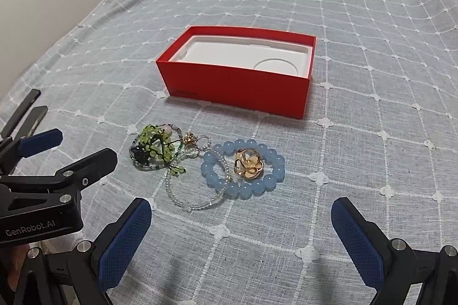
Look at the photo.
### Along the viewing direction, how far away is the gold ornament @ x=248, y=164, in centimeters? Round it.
~19 cm

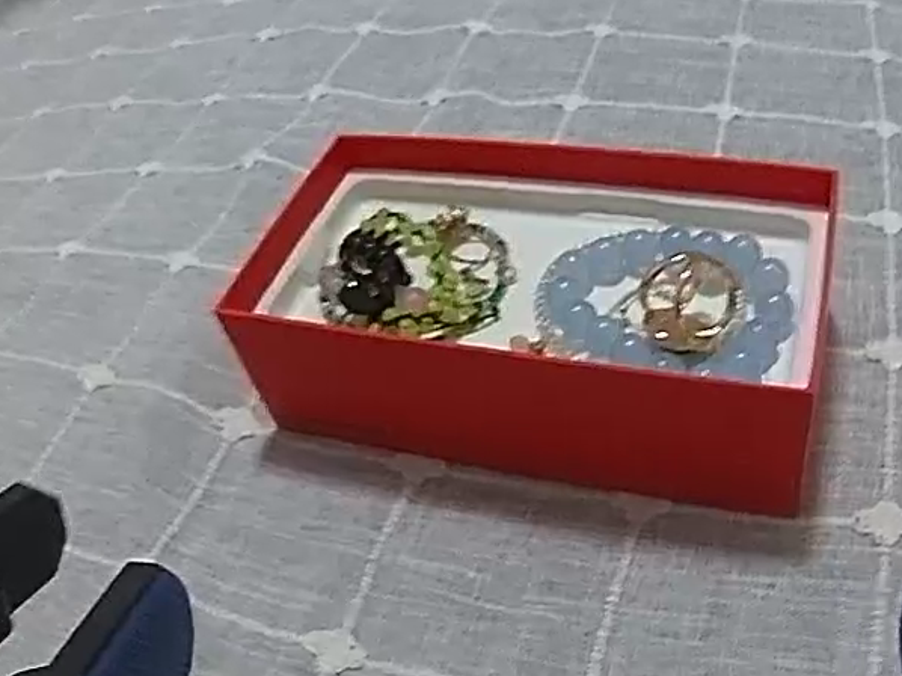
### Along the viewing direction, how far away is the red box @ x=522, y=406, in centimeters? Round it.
~26 cm

